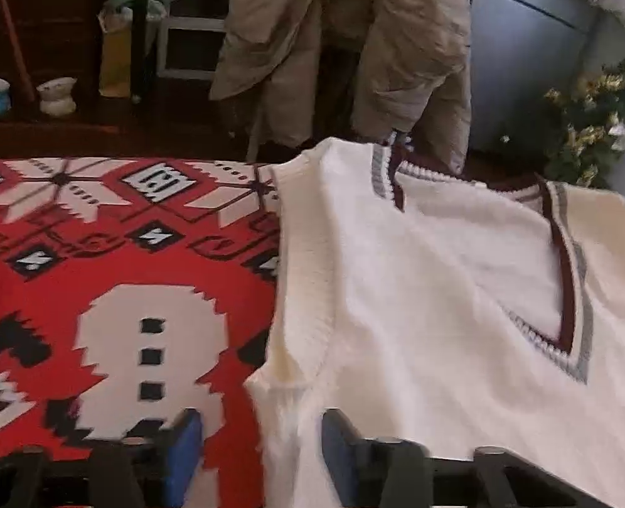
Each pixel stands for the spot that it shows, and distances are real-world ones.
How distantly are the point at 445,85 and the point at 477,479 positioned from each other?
104.8 centimetres

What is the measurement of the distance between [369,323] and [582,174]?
4.928ft

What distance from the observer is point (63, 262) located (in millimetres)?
219

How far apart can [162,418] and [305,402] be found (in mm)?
58

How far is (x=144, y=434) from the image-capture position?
0.16 meters

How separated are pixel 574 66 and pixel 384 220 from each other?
1.65 metres

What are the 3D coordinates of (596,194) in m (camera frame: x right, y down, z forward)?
(0.257, -0.061, 0.364)

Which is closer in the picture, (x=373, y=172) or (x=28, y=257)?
(x=28, y=257)

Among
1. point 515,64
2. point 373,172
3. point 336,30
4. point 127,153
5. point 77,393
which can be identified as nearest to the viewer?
point 77,393

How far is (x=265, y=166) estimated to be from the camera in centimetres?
32.9

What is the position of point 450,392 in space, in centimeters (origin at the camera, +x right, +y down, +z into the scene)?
(6.7, 6.5, 21.1)

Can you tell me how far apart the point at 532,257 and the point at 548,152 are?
129.6cm

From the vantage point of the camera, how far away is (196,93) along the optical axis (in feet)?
5.14

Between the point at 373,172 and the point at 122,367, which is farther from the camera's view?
the point at 373,172

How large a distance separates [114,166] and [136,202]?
41mm

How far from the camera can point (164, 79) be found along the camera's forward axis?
5.282 ft

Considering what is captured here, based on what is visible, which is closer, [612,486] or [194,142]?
[612,486]

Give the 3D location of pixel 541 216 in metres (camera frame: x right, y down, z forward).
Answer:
(0.193, -0.035, 0.359)

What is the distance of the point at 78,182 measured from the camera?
10.57 inches

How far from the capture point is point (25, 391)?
0.528 feet

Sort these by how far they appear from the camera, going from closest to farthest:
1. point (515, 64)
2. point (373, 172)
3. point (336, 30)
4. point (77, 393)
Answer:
point (77, 393) → point (373, 172) → point (336, 30) → point (515, 64)

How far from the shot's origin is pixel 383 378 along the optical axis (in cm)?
20.2

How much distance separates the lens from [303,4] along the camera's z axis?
859mm
